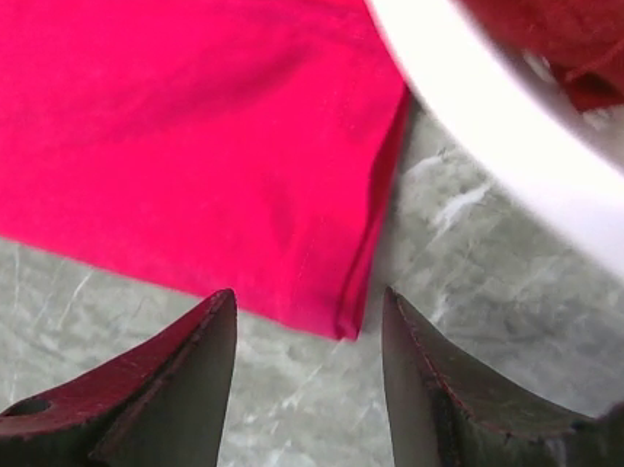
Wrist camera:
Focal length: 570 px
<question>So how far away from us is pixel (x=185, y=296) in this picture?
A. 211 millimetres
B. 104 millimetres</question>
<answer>A</answer>
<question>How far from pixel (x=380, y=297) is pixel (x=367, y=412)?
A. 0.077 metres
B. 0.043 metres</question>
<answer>B</answer>
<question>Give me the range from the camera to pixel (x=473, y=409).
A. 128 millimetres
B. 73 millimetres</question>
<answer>B</answer>
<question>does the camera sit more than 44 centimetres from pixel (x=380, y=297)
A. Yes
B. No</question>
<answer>B</answer>
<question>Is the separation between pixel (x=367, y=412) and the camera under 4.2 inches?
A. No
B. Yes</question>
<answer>A</answer>
